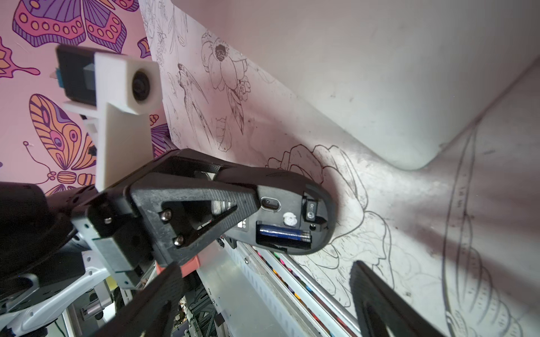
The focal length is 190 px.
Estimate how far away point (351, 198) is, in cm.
12.6
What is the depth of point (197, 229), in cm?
14.7
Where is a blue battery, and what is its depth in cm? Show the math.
Location: (270, 230)
Edge pixels: (258, 228), (311, 237)
Span in pixels = √((311 - 258)² + (237 - 228)²) = 54 px
Real span ≈ 3.9 cm
Depth = focal length · real span / span in pixels = 190 · 3.9 / 54 = 13.7 cm
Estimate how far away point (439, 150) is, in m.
0.077
